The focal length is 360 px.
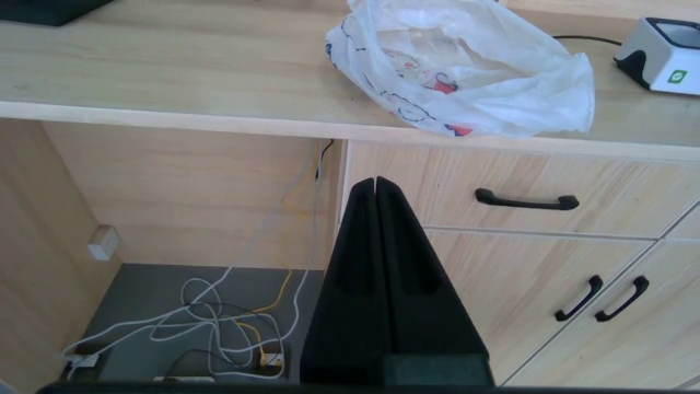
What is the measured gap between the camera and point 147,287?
3.856ft

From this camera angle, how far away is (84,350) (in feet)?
3.407

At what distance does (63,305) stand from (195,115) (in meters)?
0.972

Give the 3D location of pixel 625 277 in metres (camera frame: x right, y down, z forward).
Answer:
(0.427, 0.117, 0.560)

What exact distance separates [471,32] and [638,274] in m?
0.445

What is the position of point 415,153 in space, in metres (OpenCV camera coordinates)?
(0.069, -0.052, 0.386)

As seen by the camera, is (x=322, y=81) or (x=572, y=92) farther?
(x=322, y=81)

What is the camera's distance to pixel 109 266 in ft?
3.827

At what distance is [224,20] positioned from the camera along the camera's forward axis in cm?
54.2

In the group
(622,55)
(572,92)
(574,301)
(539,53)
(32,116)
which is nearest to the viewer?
(572,92)

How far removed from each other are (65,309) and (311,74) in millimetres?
1030

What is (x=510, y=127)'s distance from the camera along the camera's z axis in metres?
0.329

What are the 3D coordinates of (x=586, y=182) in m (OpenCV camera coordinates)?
(0.277, -0.023, 0.422)

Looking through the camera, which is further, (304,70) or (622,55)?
(622,55)

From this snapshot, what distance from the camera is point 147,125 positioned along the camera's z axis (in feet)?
1.156

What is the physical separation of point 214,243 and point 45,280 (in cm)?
43.1

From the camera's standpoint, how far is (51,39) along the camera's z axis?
448 mm

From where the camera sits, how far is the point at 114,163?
0.952 meters

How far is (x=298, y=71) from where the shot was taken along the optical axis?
43.8 centimetres

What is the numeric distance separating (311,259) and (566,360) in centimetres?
78.2

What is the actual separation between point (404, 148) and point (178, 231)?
3.213 feet

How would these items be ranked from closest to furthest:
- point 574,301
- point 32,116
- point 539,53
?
point 32,116, point 539,53, point 574,301

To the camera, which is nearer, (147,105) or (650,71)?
(147,105)
